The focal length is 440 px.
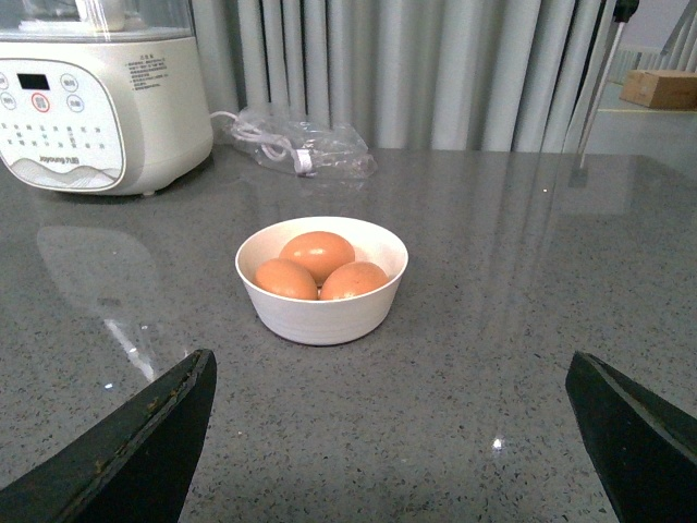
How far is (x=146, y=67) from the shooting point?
45.0 centimetres

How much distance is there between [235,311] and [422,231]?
0.700ft

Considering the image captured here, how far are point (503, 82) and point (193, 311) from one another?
584 mm

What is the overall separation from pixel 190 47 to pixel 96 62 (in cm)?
13.3

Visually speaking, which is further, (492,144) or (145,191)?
(492,144)

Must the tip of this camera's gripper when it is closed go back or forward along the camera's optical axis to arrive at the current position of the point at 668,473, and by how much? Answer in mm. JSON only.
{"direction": "back", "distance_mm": 28}

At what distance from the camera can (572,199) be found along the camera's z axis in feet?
1.725

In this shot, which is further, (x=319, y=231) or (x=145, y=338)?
(x=319, y=231)

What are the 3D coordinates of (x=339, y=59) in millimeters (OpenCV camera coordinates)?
(-15, -313, 651)

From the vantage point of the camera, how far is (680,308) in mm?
333

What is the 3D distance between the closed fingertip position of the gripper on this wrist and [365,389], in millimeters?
168

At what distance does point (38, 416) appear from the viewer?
0.793ft

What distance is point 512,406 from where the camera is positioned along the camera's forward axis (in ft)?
0.817

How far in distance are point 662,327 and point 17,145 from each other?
62.8cm

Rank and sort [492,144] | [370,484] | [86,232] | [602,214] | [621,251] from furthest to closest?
[492,144] → [602,214] → [86,232] → [621,251] → [370,484]

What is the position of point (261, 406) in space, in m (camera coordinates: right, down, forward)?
(-0.050, 0.081, 0.249)

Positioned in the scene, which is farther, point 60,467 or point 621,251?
point 621,251

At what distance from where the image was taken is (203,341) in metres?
0.297

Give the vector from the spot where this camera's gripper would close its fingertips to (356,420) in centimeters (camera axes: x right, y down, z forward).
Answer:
(-0.4, 6.3, 14.0)

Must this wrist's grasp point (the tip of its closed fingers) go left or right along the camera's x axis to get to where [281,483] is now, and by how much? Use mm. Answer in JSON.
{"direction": "left", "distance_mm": 41}

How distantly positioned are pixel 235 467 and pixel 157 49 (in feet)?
1.432

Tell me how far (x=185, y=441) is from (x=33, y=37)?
0.506 metres

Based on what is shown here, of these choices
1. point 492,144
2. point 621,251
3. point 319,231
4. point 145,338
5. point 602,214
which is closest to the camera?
point 145,338

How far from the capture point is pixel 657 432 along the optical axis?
7.4 cm

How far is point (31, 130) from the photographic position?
45.0 centimetres

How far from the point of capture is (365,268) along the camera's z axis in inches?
11.55

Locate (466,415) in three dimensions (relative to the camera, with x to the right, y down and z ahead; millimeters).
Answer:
(66, 84, 244)
